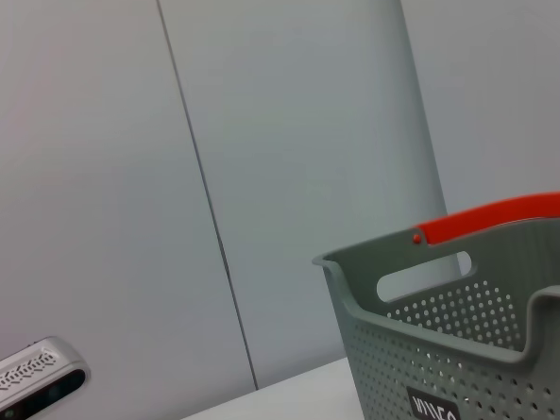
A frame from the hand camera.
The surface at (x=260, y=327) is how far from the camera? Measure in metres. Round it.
The depth is 0.83 metres.
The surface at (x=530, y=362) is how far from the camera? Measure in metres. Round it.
The depth is 0.27 metres.
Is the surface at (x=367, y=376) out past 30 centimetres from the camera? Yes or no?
yes
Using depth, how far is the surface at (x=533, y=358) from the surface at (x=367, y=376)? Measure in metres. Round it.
Approximately 0.21 metres.
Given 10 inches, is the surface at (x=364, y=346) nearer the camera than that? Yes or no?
no
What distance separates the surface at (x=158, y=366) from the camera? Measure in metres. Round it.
Close to 0.79 metres.
